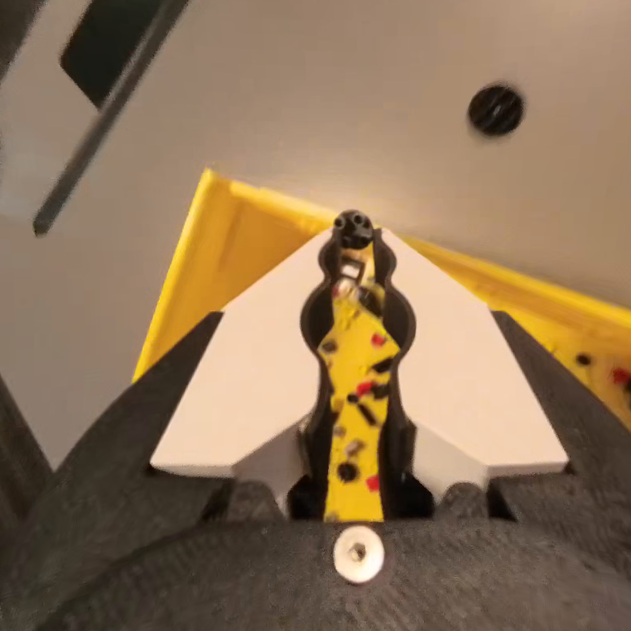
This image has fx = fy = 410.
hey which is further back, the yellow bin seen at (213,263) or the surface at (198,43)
The surface at (198,43).
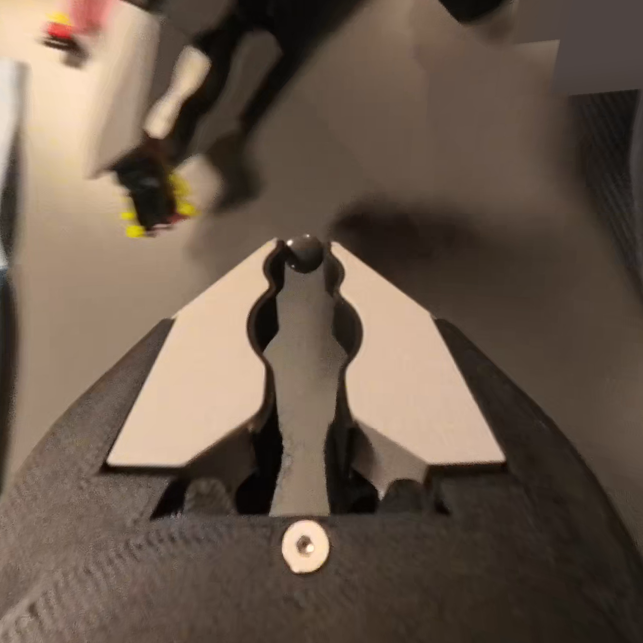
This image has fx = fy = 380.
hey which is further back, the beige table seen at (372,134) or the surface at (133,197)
The beige table seen at (372,134).
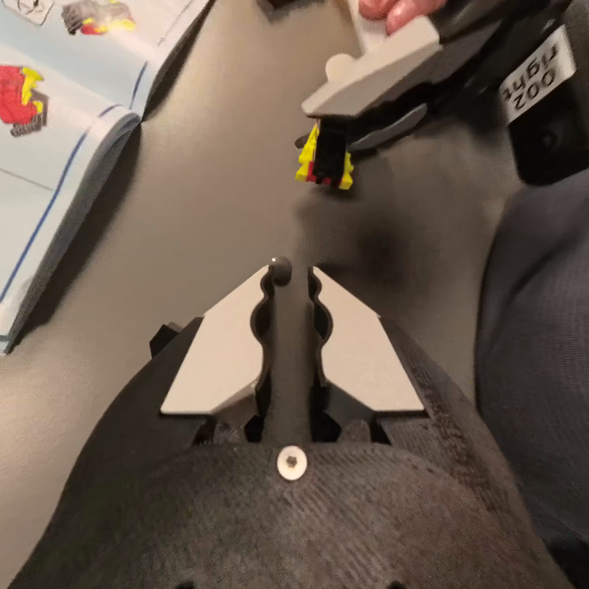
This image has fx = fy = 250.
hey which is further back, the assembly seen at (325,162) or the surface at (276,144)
The surface at (276,144).
